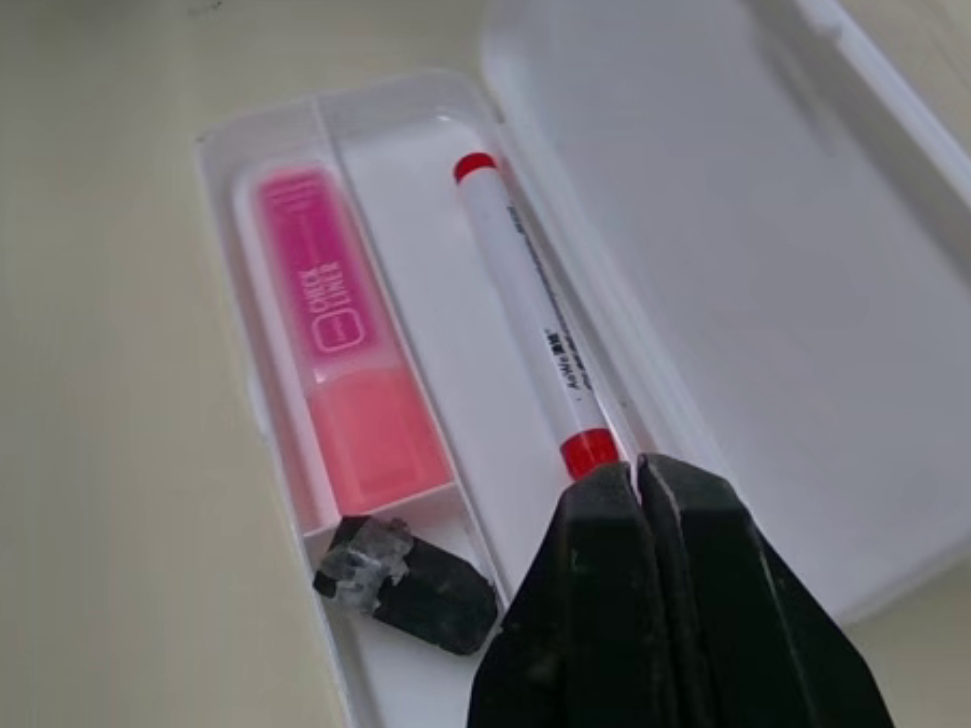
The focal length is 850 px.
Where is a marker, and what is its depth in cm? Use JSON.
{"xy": [545, 339], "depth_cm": 21.4}
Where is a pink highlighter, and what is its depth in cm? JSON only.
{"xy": [373, 453], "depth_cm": 19.4}
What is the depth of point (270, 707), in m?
0.178
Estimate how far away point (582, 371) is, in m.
0.212
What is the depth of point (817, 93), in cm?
16.0
